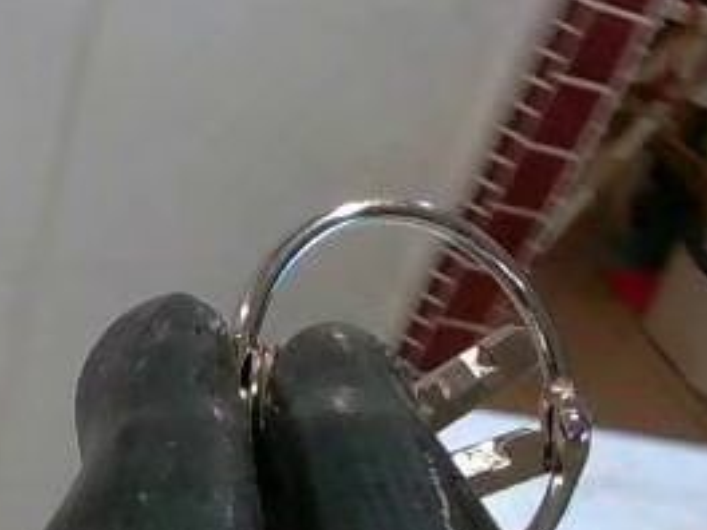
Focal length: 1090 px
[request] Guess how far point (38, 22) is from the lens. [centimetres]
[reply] Looks like 72.0 centimetres.
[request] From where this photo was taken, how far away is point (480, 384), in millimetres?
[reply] It's 113 millimetres away.
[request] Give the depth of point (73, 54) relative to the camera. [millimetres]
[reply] That's 739 millimetres.
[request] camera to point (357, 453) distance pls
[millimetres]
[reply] It's 75 millimetres away.
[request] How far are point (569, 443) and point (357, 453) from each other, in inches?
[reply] Estimated: 1.8 inches.
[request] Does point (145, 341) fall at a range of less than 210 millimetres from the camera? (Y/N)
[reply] Y
